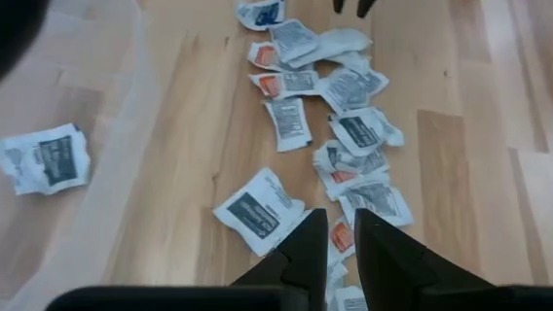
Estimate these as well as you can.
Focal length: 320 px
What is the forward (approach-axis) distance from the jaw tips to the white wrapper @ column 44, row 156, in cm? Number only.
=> 10.9
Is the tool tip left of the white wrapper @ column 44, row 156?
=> No
